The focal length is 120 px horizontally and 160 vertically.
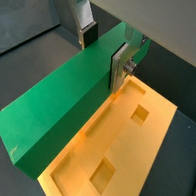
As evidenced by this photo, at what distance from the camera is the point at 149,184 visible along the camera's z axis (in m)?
0.208

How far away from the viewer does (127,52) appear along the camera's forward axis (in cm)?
10.8

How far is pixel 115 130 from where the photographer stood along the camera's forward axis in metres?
0.207

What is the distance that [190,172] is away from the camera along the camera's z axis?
0.220 metres

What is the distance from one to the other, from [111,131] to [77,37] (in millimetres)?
334

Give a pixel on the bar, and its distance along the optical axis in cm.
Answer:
(61, 95), 9.9 cm

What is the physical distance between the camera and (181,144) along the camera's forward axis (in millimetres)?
248

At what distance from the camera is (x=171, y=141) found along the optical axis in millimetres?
250

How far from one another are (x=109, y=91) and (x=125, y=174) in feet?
0.303

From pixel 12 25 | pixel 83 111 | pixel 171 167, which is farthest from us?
pixel 12 25

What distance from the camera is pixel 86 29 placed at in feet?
0.415

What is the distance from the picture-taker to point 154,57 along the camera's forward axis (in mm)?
288

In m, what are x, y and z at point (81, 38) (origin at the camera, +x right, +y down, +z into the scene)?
(-0.016, -0.048, 0.130)

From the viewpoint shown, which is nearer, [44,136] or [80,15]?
[44,136]

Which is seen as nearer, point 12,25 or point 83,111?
point 83,111

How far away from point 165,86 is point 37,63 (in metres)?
0.361

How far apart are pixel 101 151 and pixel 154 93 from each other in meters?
0.141

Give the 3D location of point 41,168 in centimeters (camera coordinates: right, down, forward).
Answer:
(-4.5, 4.4, 9.8)
